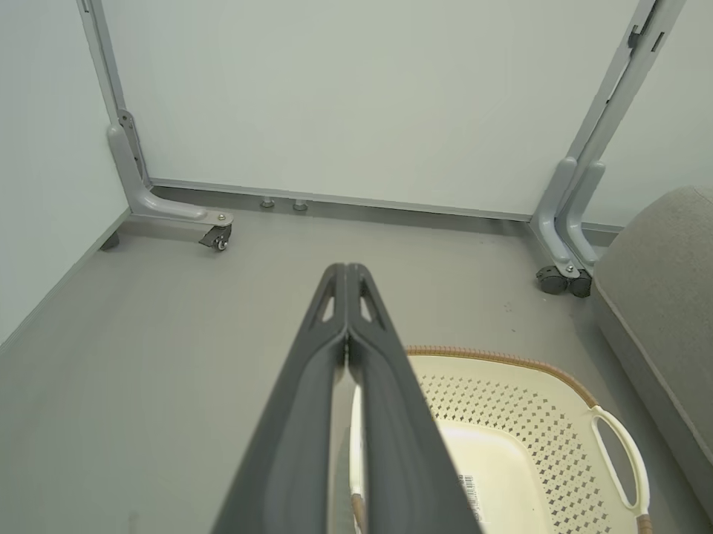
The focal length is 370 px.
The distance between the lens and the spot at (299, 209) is 92.6 cm.
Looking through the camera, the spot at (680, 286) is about 51.4 cm away.
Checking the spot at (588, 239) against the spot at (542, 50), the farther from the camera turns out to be the spot at (588, 239).
